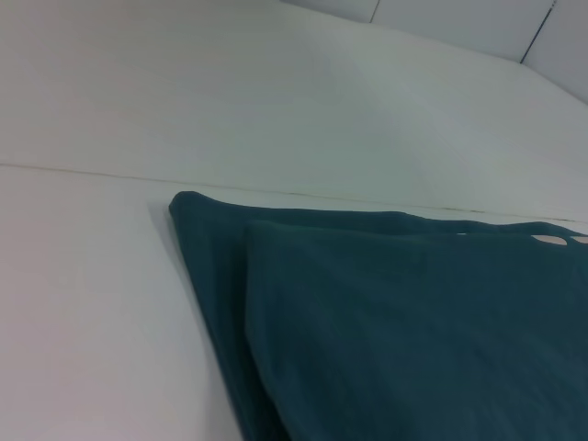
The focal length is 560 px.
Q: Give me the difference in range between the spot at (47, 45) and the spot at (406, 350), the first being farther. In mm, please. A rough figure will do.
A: 178
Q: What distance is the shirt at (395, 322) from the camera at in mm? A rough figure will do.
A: 322
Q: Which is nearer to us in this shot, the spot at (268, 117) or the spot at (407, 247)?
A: spot at (407, 247)
